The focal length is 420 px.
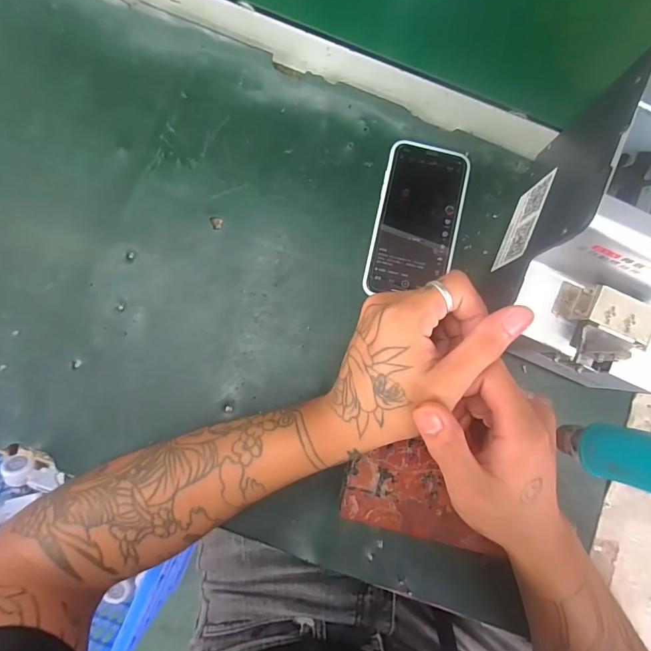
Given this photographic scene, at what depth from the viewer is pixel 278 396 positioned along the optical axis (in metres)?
0.363

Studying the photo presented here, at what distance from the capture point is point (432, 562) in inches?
13.59

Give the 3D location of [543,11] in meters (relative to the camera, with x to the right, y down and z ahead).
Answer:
(0.305, -0.438, 0.569)

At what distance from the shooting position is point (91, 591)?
279 millimetres

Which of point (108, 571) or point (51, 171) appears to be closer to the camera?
point (108, 571)

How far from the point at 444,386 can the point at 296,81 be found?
1.024 ft

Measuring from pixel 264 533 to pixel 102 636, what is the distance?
28.42 inches

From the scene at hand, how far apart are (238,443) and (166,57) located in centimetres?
35.0

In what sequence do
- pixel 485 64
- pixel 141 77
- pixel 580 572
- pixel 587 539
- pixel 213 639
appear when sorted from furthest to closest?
pixel 485 64 → pixel 213 639 → pixel 141 77 → pixel 587 539 → pixel 580 572

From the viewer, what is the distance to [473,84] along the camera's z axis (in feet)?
2.195

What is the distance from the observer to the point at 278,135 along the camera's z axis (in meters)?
0.387

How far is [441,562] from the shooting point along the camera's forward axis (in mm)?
345

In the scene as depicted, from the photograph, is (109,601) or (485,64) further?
(109,601)

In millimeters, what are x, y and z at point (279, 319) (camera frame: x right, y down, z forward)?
(-40, -5, 367)

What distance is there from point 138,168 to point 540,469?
0.395 m

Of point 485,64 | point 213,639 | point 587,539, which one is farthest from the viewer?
point 485,64

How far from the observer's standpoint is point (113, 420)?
14.10 inches

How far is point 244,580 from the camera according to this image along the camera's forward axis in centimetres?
47.1

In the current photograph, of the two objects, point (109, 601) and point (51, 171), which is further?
point (109, 601)

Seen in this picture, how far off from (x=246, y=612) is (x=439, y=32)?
32.72 inches

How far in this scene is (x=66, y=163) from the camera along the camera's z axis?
382mm

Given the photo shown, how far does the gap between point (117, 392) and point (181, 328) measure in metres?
0.075

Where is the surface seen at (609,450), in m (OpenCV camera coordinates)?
(0.175, 0.077, 0.246)
